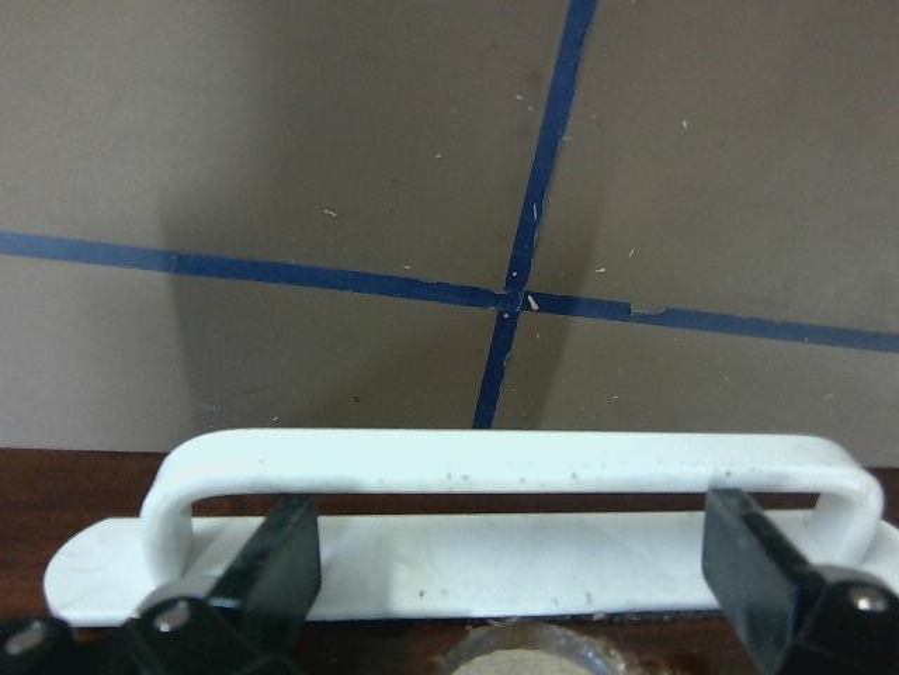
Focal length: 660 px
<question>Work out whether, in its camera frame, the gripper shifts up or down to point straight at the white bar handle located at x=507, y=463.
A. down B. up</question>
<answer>B. up</answer>
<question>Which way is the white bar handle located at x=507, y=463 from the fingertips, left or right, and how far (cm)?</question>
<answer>Left by 0.1cm</answer>
